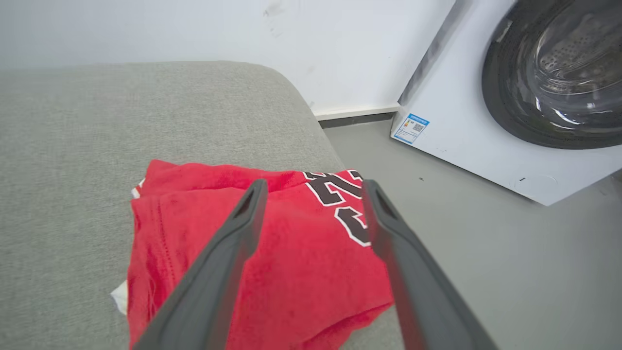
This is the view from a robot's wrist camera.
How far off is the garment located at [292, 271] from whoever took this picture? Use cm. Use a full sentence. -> The estimated depth of the garment located at [292, 271] from the camera is 16.0 centimetres.
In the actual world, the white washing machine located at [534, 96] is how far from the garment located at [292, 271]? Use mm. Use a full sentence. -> The real-world distance between the white washing machine located at [534, 96] and the garment located at [292, 271] is approximately 813 millimetres.
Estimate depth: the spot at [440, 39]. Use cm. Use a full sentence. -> The spot at [440, 39] is at a depth of 70.9 centimetres.
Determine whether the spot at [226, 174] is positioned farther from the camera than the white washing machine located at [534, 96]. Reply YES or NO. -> NO
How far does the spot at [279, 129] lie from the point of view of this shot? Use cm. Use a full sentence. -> The z-distance from the camera to the spot at [279, 129] is 29.5 centimetres.
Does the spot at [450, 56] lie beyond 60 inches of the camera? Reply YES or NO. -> NO
